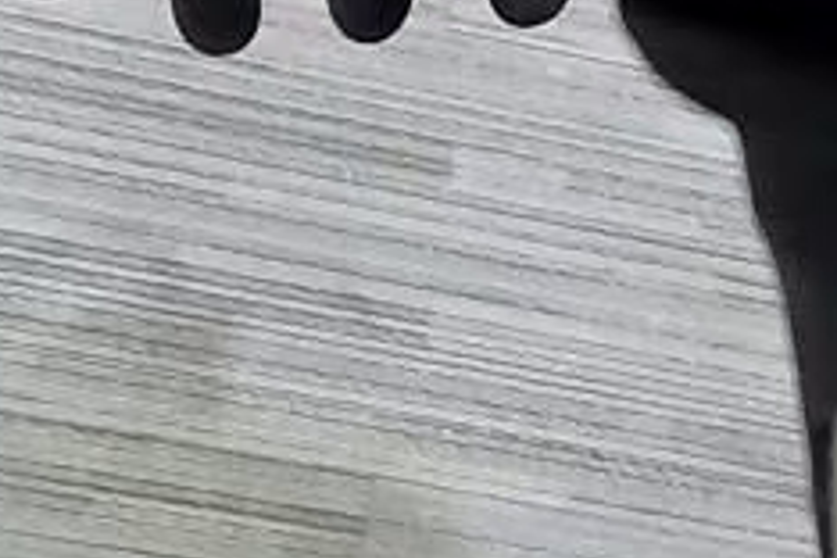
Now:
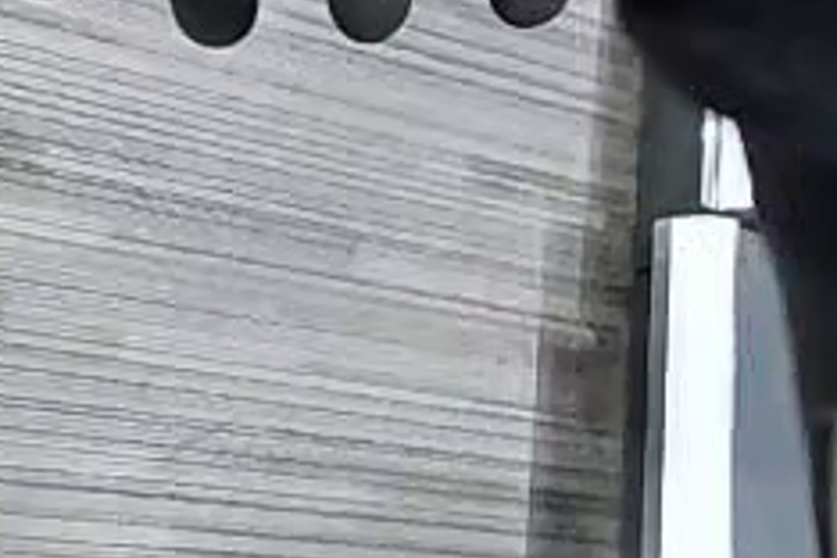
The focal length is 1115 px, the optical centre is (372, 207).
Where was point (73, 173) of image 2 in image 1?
[537, 435]
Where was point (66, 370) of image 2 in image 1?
out of view
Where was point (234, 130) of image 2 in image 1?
[681, 388]
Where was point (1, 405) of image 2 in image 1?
out of view
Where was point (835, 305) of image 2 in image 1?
on the gripper
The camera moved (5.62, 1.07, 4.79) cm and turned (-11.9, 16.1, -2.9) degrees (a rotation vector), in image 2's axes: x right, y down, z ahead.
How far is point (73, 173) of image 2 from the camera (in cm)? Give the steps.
In image 1: (537, 435)
Lens distortion: small
Corrected for the turn = (537, 435) rotated by (11.9, -16.1, 2.9) degrees = (215, 199)
Disparity in x = 215 − 73 = 142 px
Pixels from centre = 215 − 372 = -157 px
Depth = (focal length × move right − pixels from centre × move ahead) ÷ disparity = (1115 × 5.62 − (-157) × 4.79) ÷ 142 = (6266.3 − (-752.03)) ÷ 142 = 7018.33 ÷ 142 = 49.4 cm
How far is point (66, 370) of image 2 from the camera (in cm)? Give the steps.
In image 1: out of view, so can't triangulate
Depth by eye ≈ 49.5 cm
